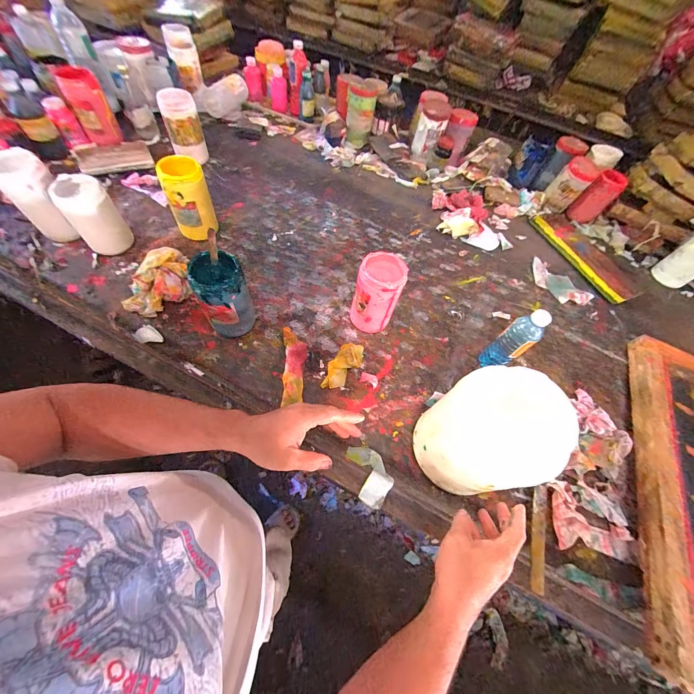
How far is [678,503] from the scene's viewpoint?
49.7 cm

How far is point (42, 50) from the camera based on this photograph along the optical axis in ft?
2.739

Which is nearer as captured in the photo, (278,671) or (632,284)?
(632,284)

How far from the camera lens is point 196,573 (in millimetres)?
300

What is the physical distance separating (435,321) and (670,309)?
0.712 meters

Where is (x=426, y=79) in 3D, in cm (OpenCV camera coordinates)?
(36.7, -123.2, 134.4)

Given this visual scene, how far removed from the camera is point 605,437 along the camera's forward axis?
0.578 meters

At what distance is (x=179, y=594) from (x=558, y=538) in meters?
0.590

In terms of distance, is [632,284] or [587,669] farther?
[587,669]

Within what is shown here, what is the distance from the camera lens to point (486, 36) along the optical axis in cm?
114.8

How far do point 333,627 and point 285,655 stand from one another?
0.192 metres

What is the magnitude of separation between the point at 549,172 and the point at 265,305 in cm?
106.5

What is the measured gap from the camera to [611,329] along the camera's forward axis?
778 millimetres

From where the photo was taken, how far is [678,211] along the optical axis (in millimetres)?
841

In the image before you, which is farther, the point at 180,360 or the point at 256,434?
the point at 180,360

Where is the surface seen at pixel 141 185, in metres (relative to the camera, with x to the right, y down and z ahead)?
(-0.584, -0.461, 0.832)

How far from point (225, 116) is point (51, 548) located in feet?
4.167

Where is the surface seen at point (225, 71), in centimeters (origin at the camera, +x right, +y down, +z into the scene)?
(-49.8, -112.5, 119.4)

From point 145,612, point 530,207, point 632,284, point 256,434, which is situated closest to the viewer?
point 145,612

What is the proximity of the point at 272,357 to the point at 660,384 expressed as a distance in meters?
0.835

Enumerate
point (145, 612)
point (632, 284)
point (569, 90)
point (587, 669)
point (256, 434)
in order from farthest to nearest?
point (569, 90), point (587, 669), point (632, 284), point (256, 434), point (145, 612)

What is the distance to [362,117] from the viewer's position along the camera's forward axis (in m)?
1.012

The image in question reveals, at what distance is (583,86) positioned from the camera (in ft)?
4.103
